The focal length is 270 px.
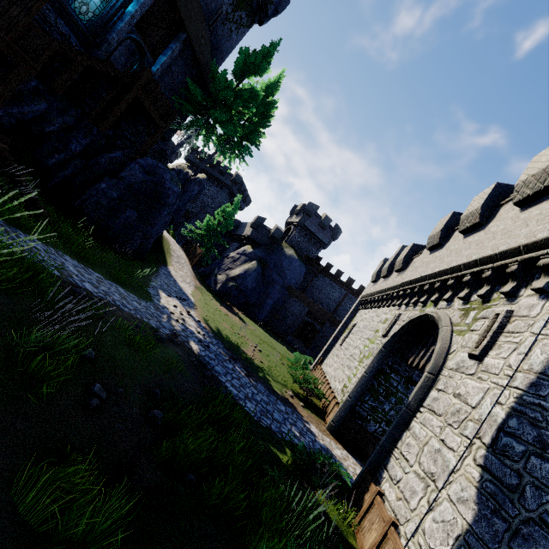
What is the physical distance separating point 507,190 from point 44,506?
1481 cm

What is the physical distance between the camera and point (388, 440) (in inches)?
307

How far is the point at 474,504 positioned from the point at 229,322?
1669 centimetres

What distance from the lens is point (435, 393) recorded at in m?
7.54

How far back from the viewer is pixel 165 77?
61.3ft

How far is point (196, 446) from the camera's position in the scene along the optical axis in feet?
17.3

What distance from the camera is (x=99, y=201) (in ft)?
53.5

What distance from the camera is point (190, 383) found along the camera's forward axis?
24.8 ft

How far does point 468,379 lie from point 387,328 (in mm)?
7558

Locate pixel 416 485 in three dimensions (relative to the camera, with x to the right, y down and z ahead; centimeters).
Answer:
(313, 467, 606)

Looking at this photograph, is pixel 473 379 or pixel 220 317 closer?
pixel 473 379

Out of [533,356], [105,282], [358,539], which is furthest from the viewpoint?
[105,282]

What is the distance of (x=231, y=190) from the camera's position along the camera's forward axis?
161 ft

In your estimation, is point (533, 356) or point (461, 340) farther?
point (461, 340)

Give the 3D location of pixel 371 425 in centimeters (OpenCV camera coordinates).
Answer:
(446, 694, 1258)

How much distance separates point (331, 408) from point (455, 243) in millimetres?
9732

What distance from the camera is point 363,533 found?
636cm

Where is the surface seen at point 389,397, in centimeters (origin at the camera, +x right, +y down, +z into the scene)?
(534, 569, 1270)

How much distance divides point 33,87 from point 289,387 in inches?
736

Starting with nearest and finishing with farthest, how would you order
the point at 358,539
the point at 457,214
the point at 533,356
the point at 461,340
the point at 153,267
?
1. the point at 533,356
2. the point at 358,539
3. the point at 461,340
4. the point at 457,214
5. the point at 153,267

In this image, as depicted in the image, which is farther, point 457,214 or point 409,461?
point 457,214

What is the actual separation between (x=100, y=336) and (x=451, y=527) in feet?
24.5

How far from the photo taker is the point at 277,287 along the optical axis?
3378 cm
